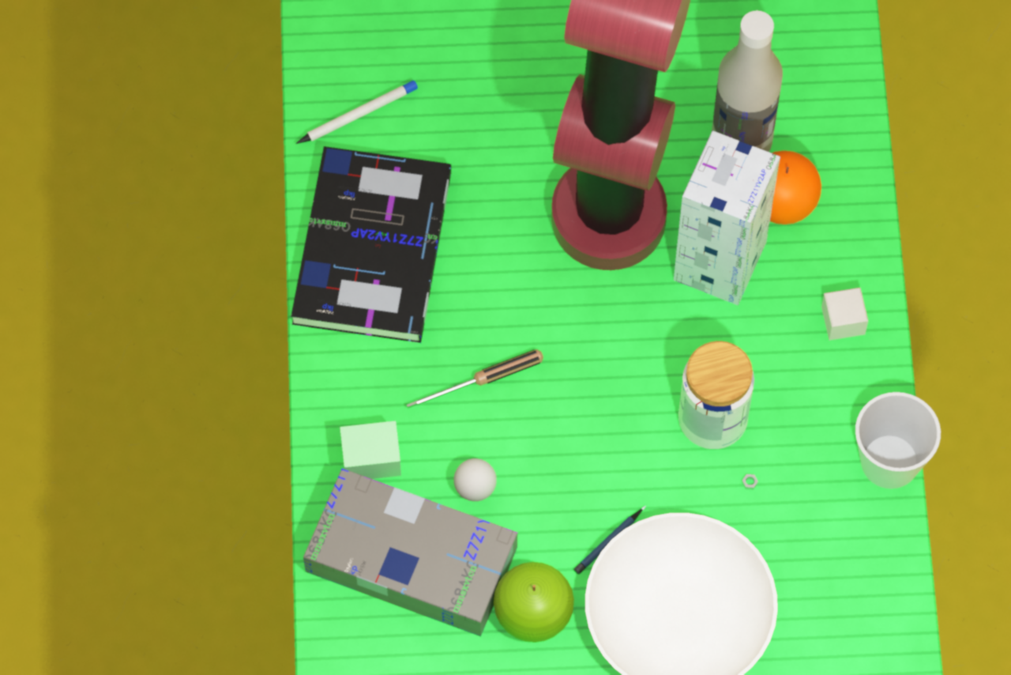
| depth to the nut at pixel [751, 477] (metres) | 3.3 |
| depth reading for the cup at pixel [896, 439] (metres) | 3.3 |
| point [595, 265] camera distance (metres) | 3.4 |
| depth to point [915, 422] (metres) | 3.3 |
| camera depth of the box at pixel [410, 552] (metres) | 3.2 |
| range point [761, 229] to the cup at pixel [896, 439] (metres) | 0.2 |
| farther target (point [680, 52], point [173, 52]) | point [173, 52] |
